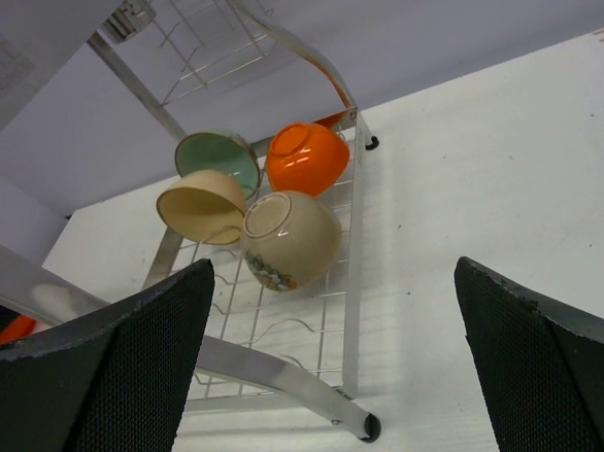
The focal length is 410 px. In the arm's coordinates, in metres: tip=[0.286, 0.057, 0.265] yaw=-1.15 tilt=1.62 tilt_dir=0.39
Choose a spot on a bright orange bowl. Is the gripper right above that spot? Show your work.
Bright orange bowl: at (307, 157)
Going straight down, the gripper lands at: (476, 432)
Error right in the picture ≈ -0.115 m
Error up in the picture ≈ 0.292 m
Picture right, in the arm's axes = (cos(yaw), sin(yaw)) = (cos(-1.15), sin(-1.15)) = (0.408, -0.913)
Picture up, in the arm's axes = (-sin(yaw), cos(yaw)) = (0.913, 0.408)
Move = error right × picture right + error up × picture up = -0.115 × (0.408, -0.913) + 0.292 × (0.913, 0.408) = (0.220, 0.224) m
Goal = tip + move = (0.286, 0.057) + (0.220, 0.224) = (0.506, 0.281) m
Distance to move = √(0.220² + 0.224²) = 0.314 m
Lined up (within 0.02 m)? 0.314 ≥ 0.02, so no
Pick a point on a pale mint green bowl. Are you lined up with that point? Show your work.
Pale mint green bowl: at (216, 159)
Going straight down, the gripper lands at: (476, 432)
Error right in the picture ≈ -0.243 m
Error up in the picture ≈ 0.331 m
Picture right, in the arm's axes = (cos(yaw), sin(yaw)) = (cos(-1.15), sin(-1.15)) = (0.408, -0.913)
Picture up, in the arm's axes = (-sin(yaw), cos(yaw)) = (0.913, 0.408)
Move = error right × picture right + error up × picture up = -0.243 × (0.408, -0.913) + 0.331 × (0.913, 0.408) = (0.203, 0.357) m
Goal = tip + move = (0.286, 0.057) + (0.203, 0.357) = (0.489, 0.414) m
Distance to move = √(0.203² + 0.357²) = 0.411 m
Lined up (within 0.02 m)? 0.411 ≥ 0.02, so no
